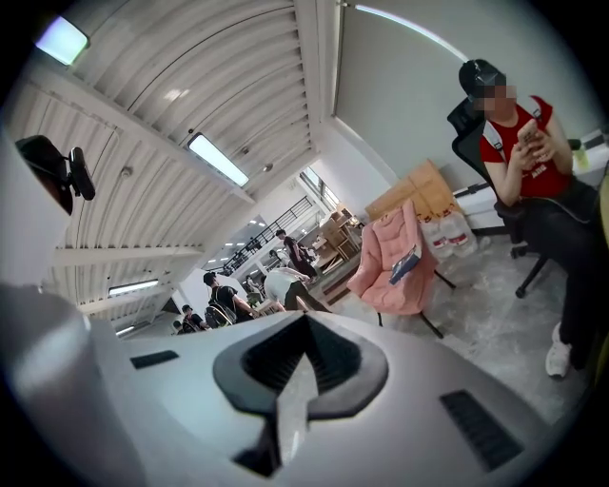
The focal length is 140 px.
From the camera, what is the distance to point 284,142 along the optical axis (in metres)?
2.158

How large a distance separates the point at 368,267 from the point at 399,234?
37.1 cm

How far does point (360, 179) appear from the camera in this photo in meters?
2.308

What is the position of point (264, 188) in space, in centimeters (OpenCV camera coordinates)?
(-88.1, -111.1, 285.3)

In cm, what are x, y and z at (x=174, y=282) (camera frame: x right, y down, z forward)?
(-340.2, 104.6, 288.5)

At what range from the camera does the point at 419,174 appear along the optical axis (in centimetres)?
117.2

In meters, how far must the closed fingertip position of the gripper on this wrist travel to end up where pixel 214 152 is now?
1.747

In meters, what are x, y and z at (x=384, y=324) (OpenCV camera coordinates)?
(0.705, 0.746, 1.090)

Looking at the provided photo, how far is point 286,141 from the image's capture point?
2177 mm

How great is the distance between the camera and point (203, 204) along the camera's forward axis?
204.2cm

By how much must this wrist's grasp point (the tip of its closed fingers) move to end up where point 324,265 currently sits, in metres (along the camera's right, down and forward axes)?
(0.475, 0.548, 3.415)

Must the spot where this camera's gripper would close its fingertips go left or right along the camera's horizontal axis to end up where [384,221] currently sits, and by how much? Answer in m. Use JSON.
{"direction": "right", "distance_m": 0.686}

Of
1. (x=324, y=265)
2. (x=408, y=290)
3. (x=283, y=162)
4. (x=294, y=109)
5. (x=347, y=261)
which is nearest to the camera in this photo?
(x=408, y=290)

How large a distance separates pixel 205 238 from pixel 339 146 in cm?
326.5

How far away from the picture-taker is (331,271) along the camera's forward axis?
3199mm

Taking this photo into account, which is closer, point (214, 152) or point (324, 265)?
point (214, 152)

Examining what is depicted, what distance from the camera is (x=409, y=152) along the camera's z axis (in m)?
1.281

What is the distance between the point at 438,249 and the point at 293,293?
1.663 meters

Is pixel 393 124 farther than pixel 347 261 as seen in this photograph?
No

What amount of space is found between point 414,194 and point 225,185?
254.4cm

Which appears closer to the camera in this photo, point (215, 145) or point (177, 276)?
point (215, 145)

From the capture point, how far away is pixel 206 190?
1889mm

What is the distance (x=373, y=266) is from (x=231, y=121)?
216.1 centimetres

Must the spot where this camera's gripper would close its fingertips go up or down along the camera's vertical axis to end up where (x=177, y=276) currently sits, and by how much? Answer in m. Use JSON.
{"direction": "down", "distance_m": 0.828}

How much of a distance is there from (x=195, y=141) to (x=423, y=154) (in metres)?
2.250

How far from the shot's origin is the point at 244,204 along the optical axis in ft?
9.329

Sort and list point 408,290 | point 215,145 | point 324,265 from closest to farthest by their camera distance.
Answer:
point 408,290 < point 215,145 < point 324,265
